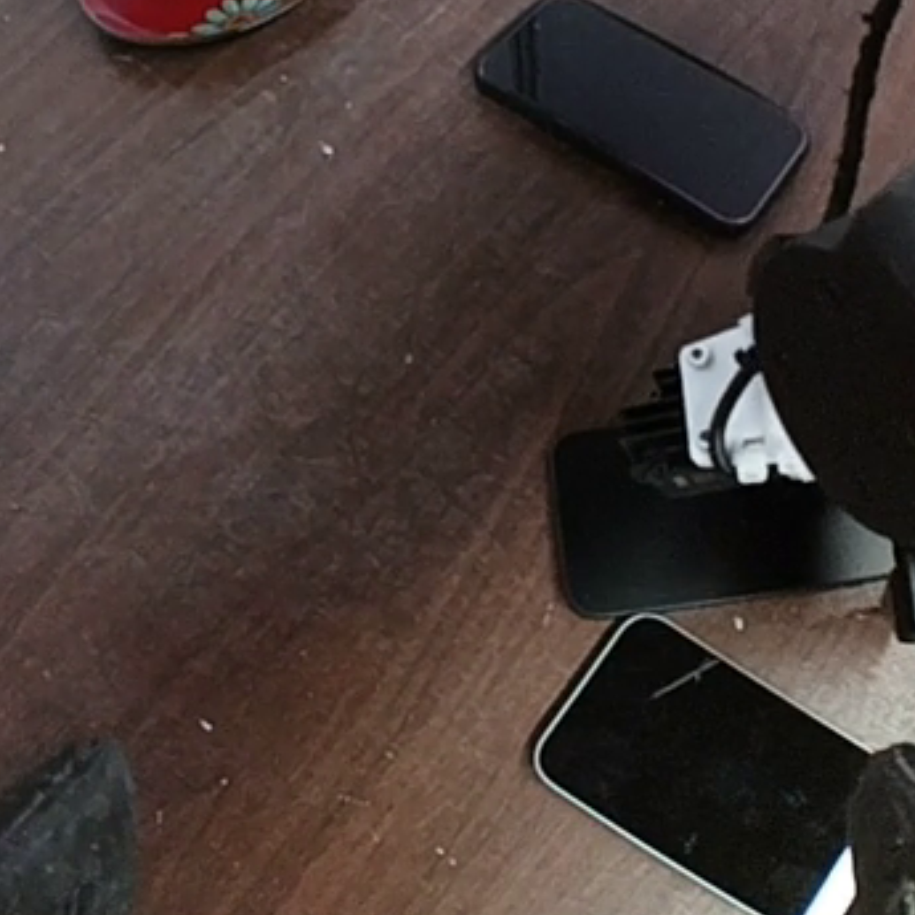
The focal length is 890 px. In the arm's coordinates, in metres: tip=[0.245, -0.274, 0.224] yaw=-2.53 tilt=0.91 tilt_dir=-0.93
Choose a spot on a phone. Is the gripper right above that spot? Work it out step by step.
Phone: at (600, 80)
Spot straight below the gripper: (513, 790)
Error right in the picture ≈ 0.043 m
Error up in the picture ≈ 0.300 m
Picture right, in the arm's axes = (cos(yaw), sin(yaw)) = (cos(-2.53), sin(-2.53)) = (-0.819, -0.574)
Picture up, in the arm's axes = (-sin(yaw), cos(yaw)) = (0.574, -0.819)
Move = error right × picture right + error up × picture up = 0.043 × (-0.819, -0.574) + 0.300 × (0.574, -0.819) = (0.137, -0.270) m
New position = tip + move = (0.245, -0.274) + (0.137, -0.270) = (0.382, -0.544) m
Length of the move = √(0.137² + (-0.270)²) = 0.303 m
Lined up (within 0.02 m)? 0.303 ≥ 0.02, so no
